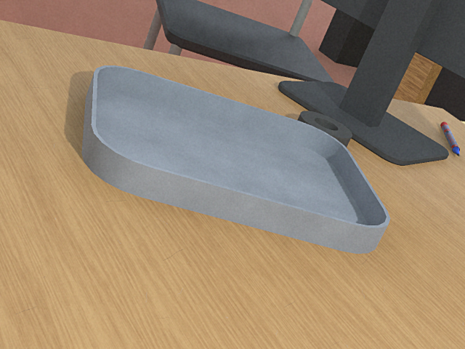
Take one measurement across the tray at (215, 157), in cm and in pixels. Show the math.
Real size: about 30.0 cm
Edges: (84, 116), (387, 212)
Apparent size = sqrt((387 - 84)^2 + (212 - 116)^2) = 318 px
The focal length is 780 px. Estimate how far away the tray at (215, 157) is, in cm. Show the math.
Depth = focal length * real size / apparent size = 780 * 30.0 / 318 = 73.6 cm
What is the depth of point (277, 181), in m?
0.78
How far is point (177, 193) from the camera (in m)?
0.65
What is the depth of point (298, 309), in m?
0.58
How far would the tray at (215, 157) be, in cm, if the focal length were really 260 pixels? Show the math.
Depth = focal length * real size / apparent size = 260 * 30.0 / 318 = 24.5 cm
